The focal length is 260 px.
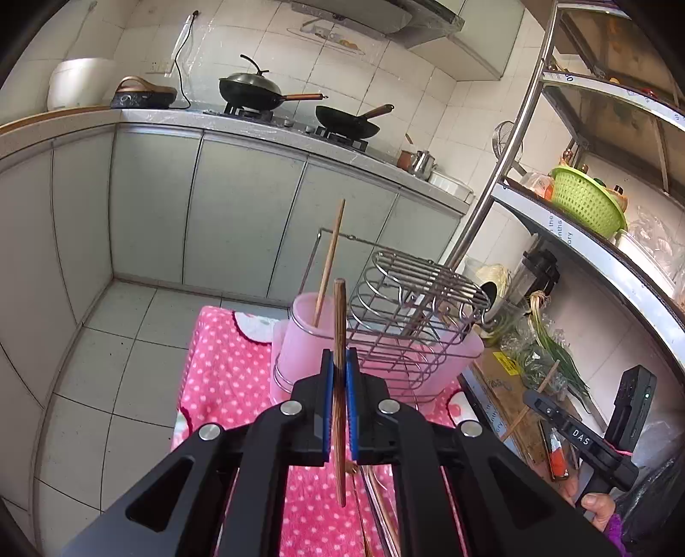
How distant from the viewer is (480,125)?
1.05 metres

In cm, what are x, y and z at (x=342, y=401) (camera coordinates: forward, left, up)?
(11.4, -0.1, -5.1)

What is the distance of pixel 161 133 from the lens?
0.64 metres

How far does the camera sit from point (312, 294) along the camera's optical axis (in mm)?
297

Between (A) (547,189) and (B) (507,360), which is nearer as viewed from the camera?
(A) (547,189)

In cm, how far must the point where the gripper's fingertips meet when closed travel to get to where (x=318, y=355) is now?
16.1

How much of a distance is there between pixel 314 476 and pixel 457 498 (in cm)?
28.7

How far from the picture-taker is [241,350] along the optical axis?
38.6 cm

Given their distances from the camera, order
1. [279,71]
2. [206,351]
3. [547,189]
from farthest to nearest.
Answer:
[279,71], [547,189], [206,351]

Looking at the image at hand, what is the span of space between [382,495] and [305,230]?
936 millimetres

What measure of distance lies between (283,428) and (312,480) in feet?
0.91

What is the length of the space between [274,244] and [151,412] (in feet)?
2.56

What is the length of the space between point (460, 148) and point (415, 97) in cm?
43.6

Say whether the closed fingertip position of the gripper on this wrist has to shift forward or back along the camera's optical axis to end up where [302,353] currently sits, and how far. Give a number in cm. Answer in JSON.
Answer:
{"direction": "forward", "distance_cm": 14.9}

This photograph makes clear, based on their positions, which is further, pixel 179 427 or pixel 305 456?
pixel 179 427

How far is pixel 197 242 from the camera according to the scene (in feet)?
3.08

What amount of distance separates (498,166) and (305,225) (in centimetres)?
72.9

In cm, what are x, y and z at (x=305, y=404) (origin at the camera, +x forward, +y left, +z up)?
(8.2, 1.2, -3.8)

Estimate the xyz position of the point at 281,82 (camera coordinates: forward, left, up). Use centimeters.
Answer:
(105.1, 31.3, 110.2)

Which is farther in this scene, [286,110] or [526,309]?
[286,110]

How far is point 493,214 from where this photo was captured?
3.231 feet

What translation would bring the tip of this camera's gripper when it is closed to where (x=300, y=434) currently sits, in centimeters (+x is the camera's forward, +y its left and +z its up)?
(-6.0, 1.2, -0.9)

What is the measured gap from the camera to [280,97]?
2.823ft

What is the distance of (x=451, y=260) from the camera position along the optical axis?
67.9 centimetres

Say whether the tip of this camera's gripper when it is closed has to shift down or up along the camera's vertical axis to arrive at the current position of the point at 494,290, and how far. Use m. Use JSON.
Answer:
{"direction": "up", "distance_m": 0.035}

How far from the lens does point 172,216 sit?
0.84 meters

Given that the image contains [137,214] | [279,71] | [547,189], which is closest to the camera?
[547,189]
